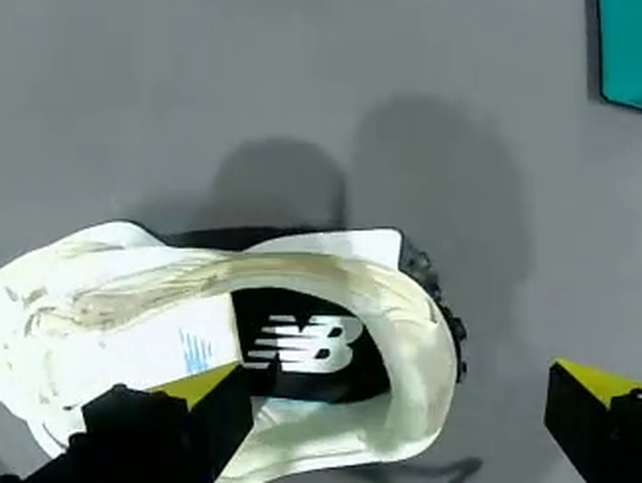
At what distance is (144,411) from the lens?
0.076 m

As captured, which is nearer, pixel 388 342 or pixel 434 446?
pixel 388 342

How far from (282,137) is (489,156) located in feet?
0.384

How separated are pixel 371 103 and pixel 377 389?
0.149 metres

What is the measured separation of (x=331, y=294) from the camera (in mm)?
144

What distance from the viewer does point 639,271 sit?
22.3 centimetres

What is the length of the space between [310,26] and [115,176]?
0.143 metres

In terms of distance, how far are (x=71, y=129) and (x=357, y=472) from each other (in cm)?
28.1

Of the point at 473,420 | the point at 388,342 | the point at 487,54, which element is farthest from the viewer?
the point at 473,420

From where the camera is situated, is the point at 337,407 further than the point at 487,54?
No

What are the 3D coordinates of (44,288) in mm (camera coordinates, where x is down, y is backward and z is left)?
(25, -174, 140)

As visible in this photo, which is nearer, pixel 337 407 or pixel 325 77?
pixel 337 407

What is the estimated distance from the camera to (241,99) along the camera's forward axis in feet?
0.727

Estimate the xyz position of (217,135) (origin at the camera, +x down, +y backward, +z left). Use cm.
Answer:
(-5.8, -22.4, 5.9)

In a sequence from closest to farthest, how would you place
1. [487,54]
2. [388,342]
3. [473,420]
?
[388,342]
[487,54]
[473,420]

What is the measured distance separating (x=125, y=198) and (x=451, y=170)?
190 mm

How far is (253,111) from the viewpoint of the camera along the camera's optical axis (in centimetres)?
22.2

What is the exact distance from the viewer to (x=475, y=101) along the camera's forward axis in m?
0.218

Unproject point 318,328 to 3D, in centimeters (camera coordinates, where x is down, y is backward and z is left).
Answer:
(4.1, -19.4, 0.2)

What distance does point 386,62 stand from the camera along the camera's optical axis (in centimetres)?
21.7

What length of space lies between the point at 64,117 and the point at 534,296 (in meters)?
0.317

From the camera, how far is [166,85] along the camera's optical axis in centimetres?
22.2

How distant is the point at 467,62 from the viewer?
0.706 ft
